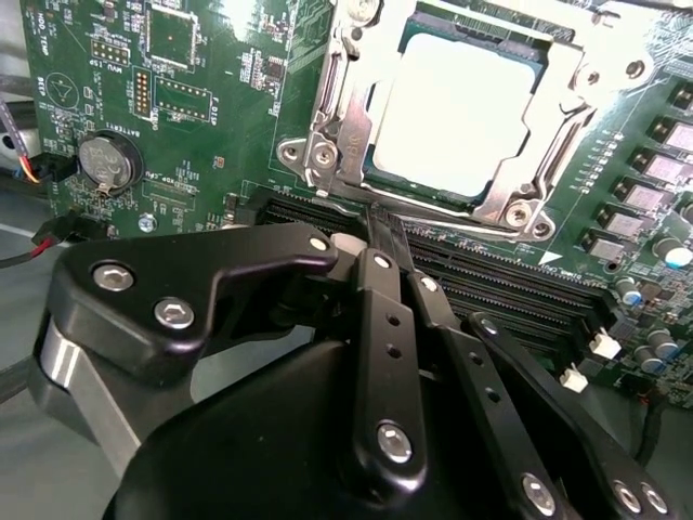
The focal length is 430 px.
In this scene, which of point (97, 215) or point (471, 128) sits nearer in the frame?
point (471, 128)

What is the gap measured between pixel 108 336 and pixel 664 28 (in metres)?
0.15

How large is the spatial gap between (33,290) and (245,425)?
13.8 cm

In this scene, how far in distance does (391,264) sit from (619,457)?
0.07 meters

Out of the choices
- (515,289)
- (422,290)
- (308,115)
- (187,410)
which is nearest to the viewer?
(187,410)

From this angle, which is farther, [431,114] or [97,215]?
[97,215]

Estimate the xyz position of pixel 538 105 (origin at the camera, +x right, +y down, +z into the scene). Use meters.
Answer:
(0.058, -0.045, 0.127)

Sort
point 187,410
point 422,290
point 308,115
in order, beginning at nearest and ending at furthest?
point 187,410 → point 422,290 → point 308,115

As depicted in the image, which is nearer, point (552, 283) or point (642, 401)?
point (552, 283)

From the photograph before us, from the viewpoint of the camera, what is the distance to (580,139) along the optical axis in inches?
5.23

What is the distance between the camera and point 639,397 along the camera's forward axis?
0.602ft

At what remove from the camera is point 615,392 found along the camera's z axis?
0.628 feet

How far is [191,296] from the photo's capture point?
0.08 m

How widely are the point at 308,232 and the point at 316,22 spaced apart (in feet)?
0.22

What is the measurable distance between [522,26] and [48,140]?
17.1 cm

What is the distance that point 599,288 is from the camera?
164mm

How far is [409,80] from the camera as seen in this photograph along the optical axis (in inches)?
5.01

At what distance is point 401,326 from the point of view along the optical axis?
9.3 cm

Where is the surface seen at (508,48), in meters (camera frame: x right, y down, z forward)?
(0.047, -0.060, 0.122)

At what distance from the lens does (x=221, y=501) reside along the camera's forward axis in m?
0.05

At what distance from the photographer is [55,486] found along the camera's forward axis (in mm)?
107

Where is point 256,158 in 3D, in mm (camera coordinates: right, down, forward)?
(-32, -36, 155)
